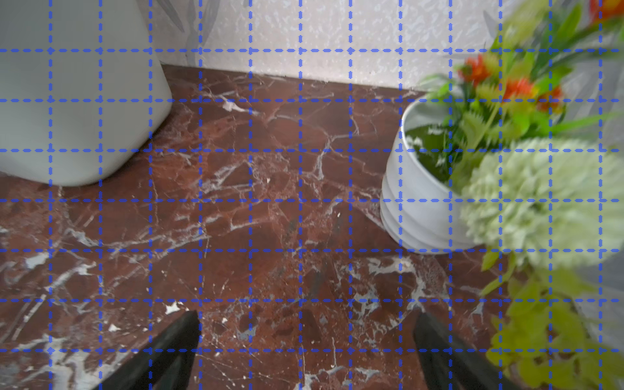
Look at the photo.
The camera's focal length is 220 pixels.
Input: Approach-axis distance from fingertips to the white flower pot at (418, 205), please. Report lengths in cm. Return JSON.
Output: {"result_cm": 9.4}
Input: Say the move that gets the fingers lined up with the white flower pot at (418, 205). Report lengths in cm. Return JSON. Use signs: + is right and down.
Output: {"right_cm": 9.5, "down_cm": -0.1}
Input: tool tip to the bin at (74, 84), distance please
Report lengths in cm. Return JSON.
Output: {"result_cm": 28.8}
